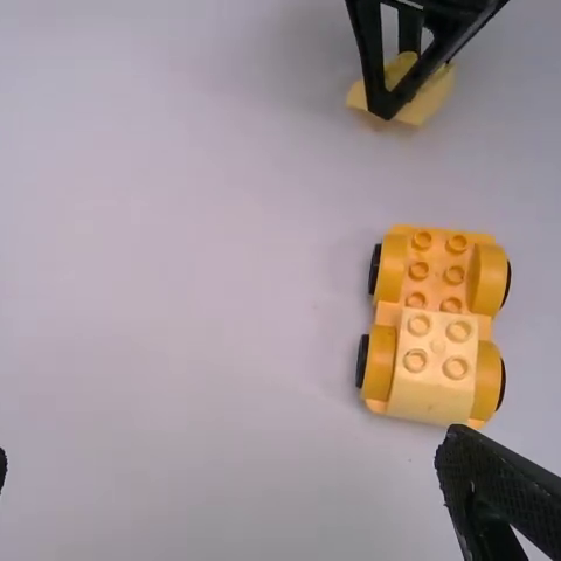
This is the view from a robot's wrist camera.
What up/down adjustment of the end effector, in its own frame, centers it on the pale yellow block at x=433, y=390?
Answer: Down 5.3 cm
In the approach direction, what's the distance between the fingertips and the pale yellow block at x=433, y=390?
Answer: Approximately 8.4 cm
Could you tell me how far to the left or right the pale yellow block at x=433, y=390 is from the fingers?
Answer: Right 9.2 cm
